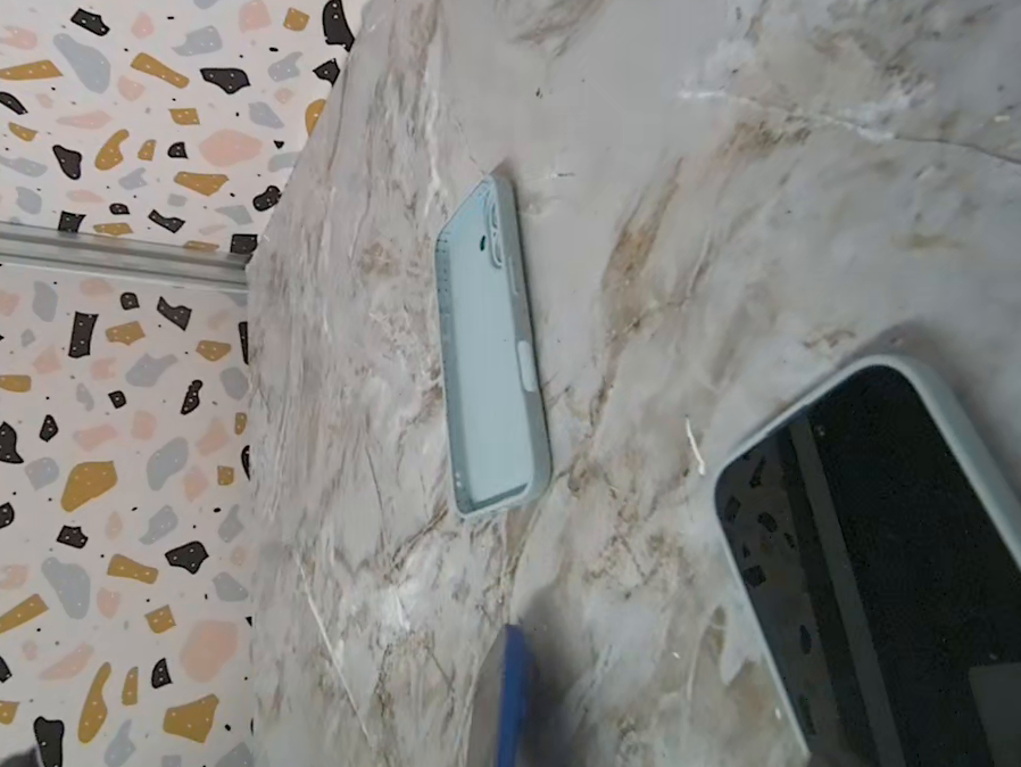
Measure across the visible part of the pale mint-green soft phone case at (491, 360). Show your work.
Actual size ≈ 15.2 cm
Endpoints: (476, 187), (504, 508)
Apparent size = √((504 − 476)² + (508 − 187)²) = 322 px
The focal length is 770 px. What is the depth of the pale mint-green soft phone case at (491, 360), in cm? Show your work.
Distance = focal length × actual size ÷ apparent size = 770 × 15.2 ÷ 322 = 36.3 cm
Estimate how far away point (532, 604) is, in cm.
33.0
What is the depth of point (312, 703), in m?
0.576
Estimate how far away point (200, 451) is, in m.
0.872
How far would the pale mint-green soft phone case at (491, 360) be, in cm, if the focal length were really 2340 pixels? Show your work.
Distance = focal length × actual size ÷ apparent size = 2340 × 15.2 ÷ 322 = 110.5 cm
